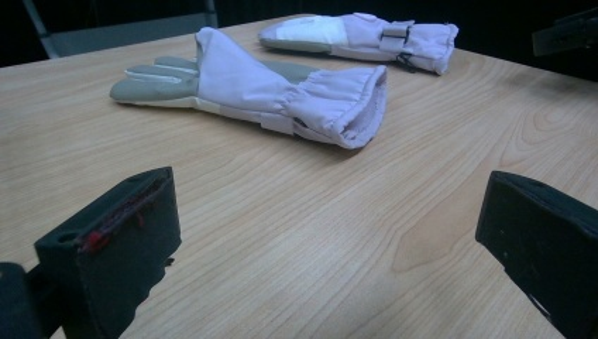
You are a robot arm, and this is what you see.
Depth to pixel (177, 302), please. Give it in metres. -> Pixel (177, 302) sits about 0.134 m away.
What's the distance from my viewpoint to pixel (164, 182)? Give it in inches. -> Roughly 3.2 in from the viewpoint.
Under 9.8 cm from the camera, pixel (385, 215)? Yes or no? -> no
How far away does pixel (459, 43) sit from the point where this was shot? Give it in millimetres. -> Pixel (459, 43) sits about 478 mm away.
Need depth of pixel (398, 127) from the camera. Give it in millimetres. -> Pixel (398, 127) sits about 255 mm away.
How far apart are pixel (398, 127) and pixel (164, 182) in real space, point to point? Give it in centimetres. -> Best guess: 21.4 cm.
